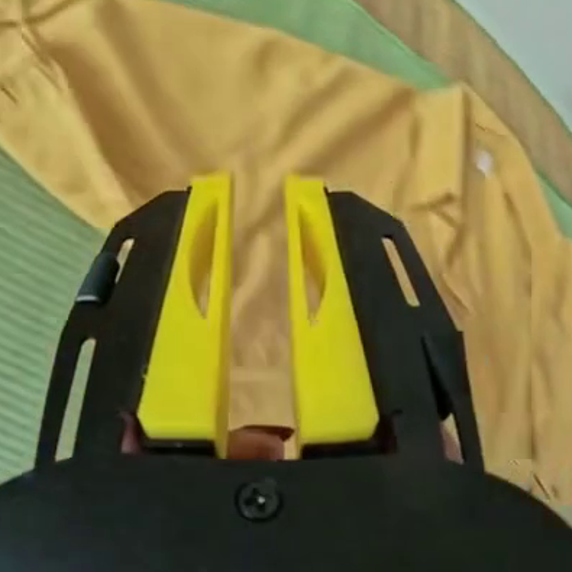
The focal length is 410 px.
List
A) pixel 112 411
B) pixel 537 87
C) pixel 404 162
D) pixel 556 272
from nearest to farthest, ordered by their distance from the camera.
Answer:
pixel 112 411, pixel 404 162, pixel 556 272, pixel 537 87

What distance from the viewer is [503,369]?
352mm

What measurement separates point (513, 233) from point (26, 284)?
0.44m

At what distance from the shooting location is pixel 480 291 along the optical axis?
0.35 meters

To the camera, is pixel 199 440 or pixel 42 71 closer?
pixel 199 440

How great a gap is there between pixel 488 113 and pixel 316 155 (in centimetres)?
27.5

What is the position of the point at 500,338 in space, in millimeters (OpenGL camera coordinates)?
(200, -56, -360)

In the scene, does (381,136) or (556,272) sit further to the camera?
(556,272)

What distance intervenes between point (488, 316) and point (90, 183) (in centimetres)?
34.1

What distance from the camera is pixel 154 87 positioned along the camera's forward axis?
8.97 inches

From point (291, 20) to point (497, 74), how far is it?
15.43 inches

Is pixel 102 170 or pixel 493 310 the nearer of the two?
pixel 102 170

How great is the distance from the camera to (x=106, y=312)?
0.08 meters

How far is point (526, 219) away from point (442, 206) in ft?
0.52

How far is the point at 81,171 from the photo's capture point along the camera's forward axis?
0.20m

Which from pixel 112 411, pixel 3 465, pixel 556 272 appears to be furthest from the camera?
pixel 556 272

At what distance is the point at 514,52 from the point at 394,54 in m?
0.37

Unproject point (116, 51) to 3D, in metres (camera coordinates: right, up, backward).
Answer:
(-0.107, 0.144, -0.212)

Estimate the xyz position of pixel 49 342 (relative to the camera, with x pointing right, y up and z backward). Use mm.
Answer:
(-118, -34, -188)

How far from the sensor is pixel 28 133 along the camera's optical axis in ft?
0.61

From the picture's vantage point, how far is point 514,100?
0.53 metres

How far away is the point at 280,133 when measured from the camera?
27.1 centimetres

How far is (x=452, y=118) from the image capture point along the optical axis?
0.34 meters
